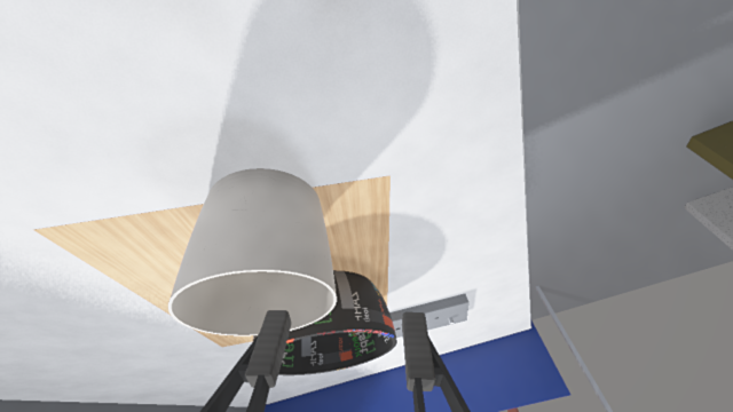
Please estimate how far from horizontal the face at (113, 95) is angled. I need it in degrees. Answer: 0°
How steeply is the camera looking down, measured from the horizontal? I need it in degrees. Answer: 40°
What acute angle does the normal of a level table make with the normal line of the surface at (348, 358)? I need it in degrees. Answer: 89°
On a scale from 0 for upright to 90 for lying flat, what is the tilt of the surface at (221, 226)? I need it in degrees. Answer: 3°
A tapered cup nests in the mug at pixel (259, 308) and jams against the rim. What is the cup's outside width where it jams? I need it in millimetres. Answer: 87 millimeters
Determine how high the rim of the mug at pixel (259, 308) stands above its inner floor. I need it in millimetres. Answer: 68 millimeters
